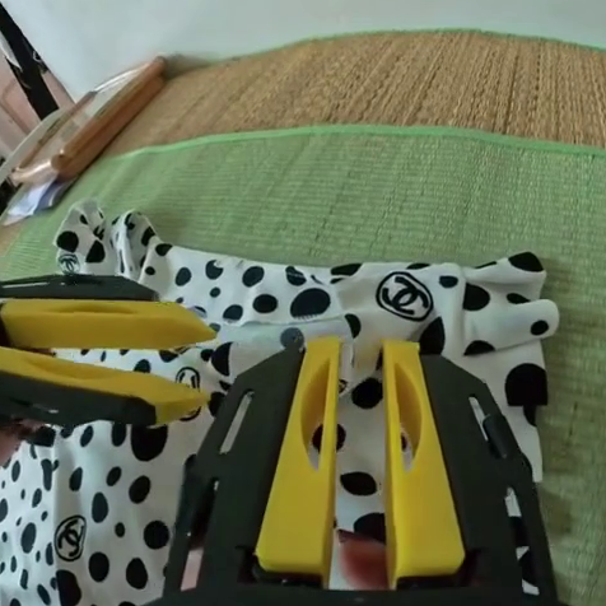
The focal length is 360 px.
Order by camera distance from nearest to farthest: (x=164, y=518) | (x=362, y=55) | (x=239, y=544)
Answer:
(x=239, y=544) < (x=164, y=518) < (x=362, y=55)

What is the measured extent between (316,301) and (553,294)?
152 millimetres

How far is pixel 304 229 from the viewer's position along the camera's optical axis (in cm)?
29.2

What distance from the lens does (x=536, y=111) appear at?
0.915 ft

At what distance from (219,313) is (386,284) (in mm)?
130

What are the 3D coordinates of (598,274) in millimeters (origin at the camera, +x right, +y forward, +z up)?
(187, 178, 25)

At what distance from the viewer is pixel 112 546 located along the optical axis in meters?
0.195

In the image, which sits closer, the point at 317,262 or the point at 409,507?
the point at 409,507

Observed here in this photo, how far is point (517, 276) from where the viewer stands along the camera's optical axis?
0.590ft

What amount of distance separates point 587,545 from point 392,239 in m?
0.229

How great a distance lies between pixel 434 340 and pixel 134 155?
1.826 ft

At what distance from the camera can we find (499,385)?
0.160m

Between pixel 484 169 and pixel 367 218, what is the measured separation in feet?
0.347

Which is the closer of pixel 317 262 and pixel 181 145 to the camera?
pixel 317 262

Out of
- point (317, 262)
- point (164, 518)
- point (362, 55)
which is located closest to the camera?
point (164, 518)

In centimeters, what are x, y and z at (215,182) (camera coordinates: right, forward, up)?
(-9.7, 38.2, 13.2)

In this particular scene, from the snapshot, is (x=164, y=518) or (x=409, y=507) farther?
(x=164, y=518)

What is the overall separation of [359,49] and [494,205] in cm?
37.6

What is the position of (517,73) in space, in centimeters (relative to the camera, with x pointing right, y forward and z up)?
(23.0, 32.0, 27.6)

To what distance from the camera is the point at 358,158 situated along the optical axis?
1.041 feet

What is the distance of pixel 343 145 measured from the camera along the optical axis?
335 mm

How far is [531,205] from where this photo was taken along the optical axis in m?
0.226

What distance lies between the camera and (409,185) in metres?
0.277
